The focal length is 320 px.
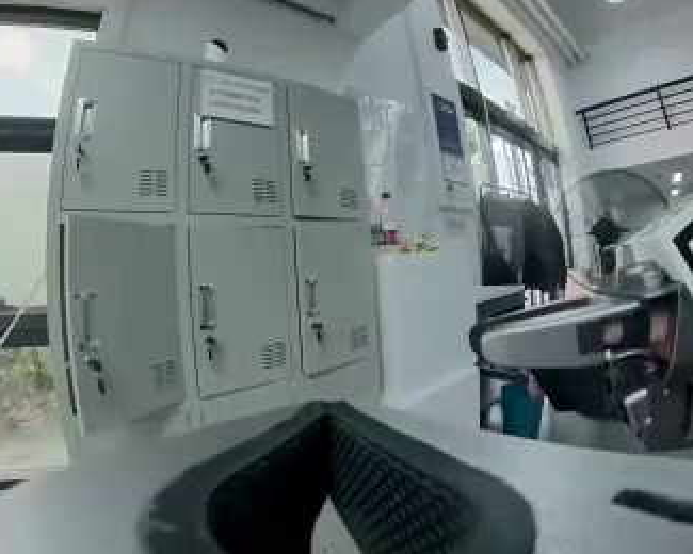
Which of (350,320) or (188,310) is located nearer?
(188,310)

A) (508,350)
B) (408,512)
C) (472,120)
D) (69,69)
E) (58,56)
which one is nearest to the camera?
(408,512)

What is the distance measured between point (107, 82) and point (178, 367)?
724mm

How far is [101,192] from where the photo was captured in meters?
0.593

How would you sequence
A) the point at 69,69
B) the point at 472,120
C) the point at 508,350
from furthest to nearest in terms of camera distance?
the point at 472,120 → the point at 69,69 → the point at 508,350

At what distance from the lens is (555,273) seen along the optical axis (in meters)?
2.245

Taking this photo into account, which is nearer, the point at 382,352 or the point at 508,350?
the point at 508,350

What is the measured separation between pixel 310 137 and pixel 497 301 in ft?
4.140

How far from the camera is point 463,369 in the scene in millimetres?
1282

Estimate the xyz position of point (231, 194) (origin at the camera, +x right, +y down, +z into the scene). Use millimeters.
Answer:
(-299, -212, 786)

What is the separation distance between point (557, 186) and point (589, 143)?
5.344 ft

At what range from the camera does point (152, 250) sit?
2.104 ft

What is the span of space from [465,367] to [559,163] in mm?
5008

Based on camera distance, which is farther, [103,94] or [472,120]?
[472,120]

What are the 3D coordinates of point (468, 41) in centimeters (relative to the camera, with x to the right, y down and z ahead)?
(148.4, -273.8, 312.1)

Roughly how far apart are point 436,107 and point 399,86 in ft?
1.225

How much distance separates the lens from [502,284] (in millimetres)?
2280

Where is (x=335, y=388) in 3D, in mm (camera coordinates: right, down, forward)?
(-30, 344, 967)

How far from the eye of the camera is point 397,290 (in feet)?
3.470

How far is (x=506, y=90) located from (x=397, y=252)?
403.3 cm

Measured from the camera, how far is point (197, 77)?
718 millimetres

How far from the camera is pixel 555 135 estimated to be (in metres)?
4.602

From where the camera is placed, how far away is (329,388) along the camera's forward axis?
955mm
